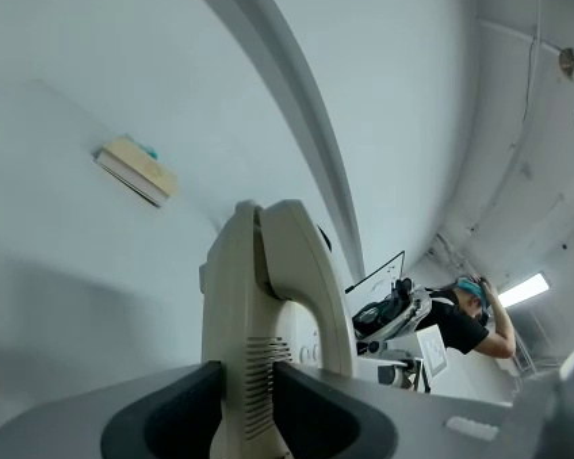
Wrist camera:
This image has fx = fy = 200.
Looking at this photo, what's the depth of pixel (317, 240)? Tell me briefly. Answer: Its depth is about 12.3 cm.
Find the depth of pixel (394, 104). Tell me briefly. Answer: 115.5 cm, roughly.
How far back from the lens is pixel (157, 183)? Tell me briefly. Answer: Pixel (157, 183) sits about 47.7 cm away.
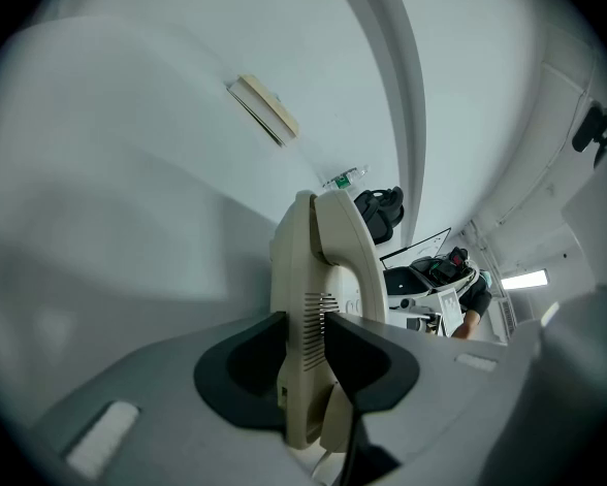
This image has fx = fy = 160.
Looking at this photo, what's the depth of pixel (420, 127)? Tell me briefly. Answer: Its depth is about 70.1 cm.
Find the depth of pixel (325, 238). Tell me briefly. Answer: 11.2 cm, roughly.
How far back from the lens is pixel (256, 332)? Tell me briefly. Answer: Pixel (256, 332) sits about 6.9 cm away.
